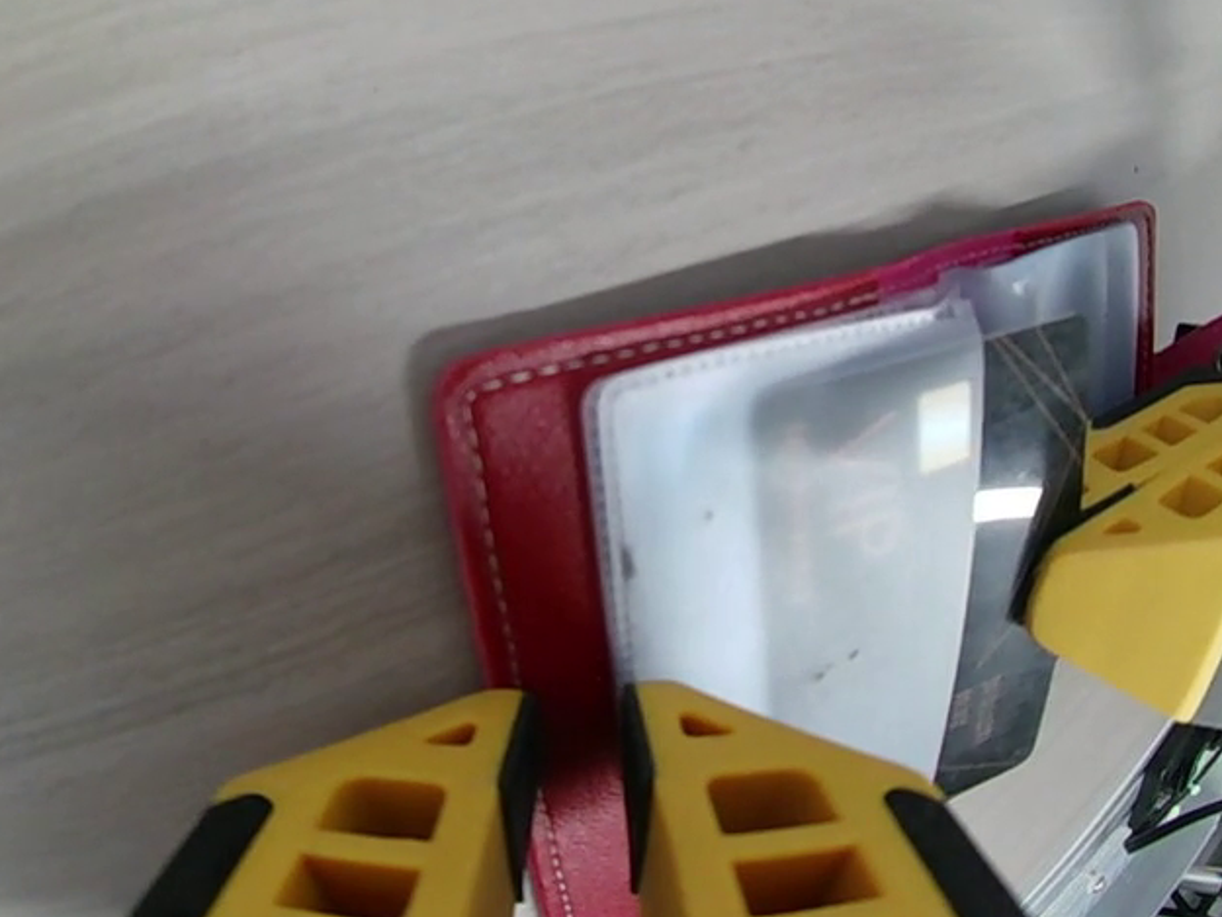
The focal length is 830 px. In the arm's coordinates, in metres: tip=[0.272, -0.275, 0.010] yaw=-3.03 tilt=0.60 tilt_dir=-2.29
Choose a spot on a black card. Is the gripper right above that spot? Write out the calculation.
Black card: pixel (1035, 386)
Spot straight below the gripper: (567, 739)
Gap right in the image ≈ 0.067 m
Gap up in the image ≈ 0.040 m
Image right, in the arm's axes = (cos(yaw), sin(yaw)) = (cos(-3.03), sin(-3.03)) = (-0.994, -0.111)
Image up, in the arm's axes = (-sin(yaw), cos(yaw)) = (0.111, -0.994)
Move = gap right × image right + gap up × image up = 0.067 × (-0.994, -0.111) + 0.040 × (0.111, -0.994) = (-0.062, -0.047) m
New position = tip + move = (0.272, -0.275) + (-0.062, -0.047) = (0.210, -0.322) m
Distance to move = √((-0.062)² + (-0.047)²) = 0.078 m
Lined up (within 0.02 m)? 0.078 ≥ 0.02, so no
